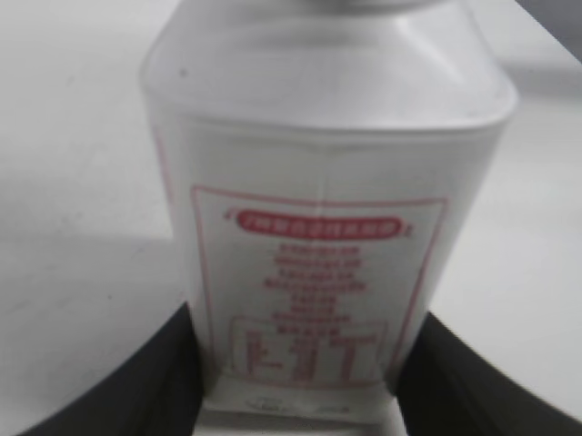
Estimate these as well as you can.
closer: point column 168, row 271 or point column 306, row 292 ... point column 306, row 292
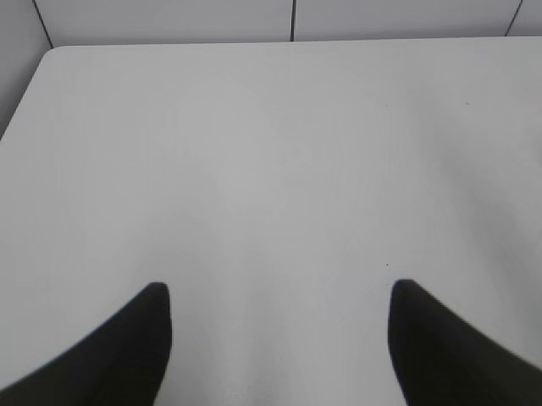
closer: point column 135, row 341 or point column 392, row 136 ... point column 135, row 341
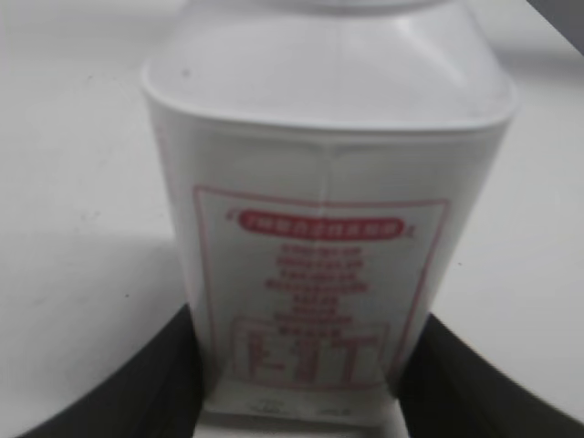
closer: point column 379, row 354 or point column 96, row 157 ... point column 379, row 354
